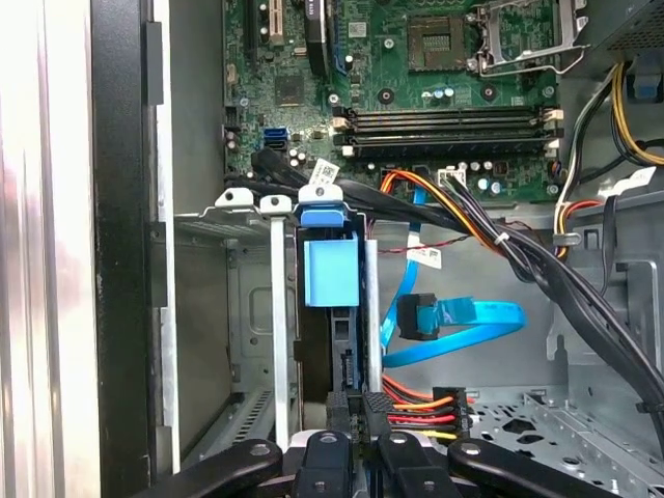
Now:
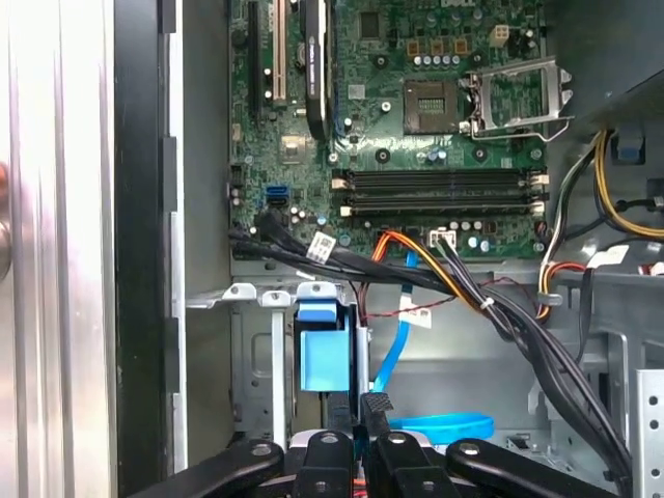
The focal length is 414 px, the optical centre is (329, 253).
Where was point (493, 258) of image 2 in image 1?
[504, 203]
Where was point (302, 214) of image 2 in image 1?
[301, 156]
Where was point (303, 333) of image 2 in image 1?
[307, 243]
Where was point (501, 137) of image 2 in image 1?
[511, 73]
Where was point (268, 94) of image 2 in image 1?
[264, 31]
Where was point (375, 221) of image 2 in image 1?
[379, 164]
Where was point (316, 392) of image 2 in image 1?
[323, 308]
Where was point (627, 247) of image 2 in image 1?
[654, 168]
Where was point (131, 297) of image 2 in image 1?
[112, 196]
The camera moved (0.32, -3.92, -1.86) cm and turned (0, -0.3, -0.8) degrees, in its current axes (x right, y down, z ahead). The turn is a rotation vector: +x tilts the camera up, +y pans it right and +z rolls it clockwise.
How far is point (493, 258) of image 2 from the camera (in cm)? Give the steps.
Same point in image 1: (504, 203)
Lens distortion: small
Corrected for the turn = (504, 203) rotated by (0, 0.3, 0.8) degrees = (507, 205)
Disparity in y = 205 - 258 = -53 px
Pixels from centre = 205 - 253 = -48 px
Depth = (focal length * move down - pixels from centre * move ahead) / disparity = (414 * (-3.92) - (-48) * (-1.86)) / (-53) = (-1622.88 - 89.28) / (-53) = -1712.16 / (-53) = 32.3 cm
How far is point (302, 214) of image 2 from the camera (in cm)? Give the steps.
Same point in image 1: (301, 156)
Lens distortion: small
Corrected for the turn = (301, 156) rotated by (0, 0.3, 0.8) degrees = (305, 156)
Disparity in y = 156 - 214 = -58 px
Pixels from centre = 156 - 253 = -97 px
Depth = (focal length * move down - pixels from centre * move ahead) / disparity = (414 * (-3.92) - (-97) * (-1.86)) / (-58) = (-1622.88 - 180.42) / (-58) = -1803.3 / (-58) = 31.1 cm
